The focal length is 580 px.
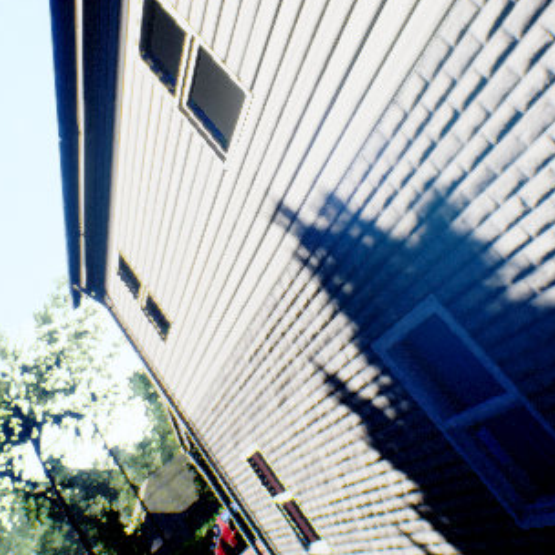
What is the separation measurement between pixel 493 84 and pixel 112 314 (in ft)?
30.7

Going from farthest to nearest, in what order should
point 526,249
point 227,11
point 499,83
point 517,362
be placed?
1. point 227,11
2. point 517,362
3. point 526,249
4. point 499,83

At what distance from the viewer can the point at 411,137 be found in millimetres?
3336

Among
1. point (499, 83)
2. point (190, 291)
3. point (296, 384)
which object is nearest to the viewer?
point (499, 83)

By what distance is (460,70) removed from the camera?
2.85 meters

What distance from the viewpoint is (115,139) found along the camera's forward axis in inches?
271

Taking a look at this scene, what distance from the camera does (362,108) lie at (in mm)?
3500

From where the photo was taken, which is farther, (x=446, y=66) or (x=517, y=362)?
(x=517, y=362)

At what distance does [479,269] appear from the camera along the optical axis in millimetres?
3513

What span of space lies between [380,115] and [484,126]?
68cm

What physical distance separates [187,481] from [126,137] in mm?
55070

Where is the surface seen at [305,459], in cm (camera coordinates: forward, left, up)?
(724, -31, -202)

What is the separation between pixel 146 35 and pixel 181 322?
4.25m

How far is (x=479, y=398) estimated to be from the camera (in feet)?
15.6

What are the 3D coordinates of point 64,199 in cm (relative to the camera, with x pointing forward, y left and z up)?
(837, 313, 116)

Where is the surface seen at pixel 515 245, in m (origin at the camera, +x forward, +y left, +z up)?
(3.21, -1.27, 0.19)

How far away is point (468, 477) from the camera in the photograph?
4.79m

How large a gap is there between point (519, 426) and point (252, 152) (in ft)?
9.27

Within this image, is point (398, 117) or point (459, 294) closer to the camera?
point (398, 117)

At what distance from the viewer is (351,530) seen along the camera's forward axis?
723 centimetres

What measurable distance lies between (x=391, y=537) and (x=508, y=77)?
16.9 ft

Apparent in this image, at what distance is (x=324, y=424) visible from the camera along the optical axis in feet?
20.8
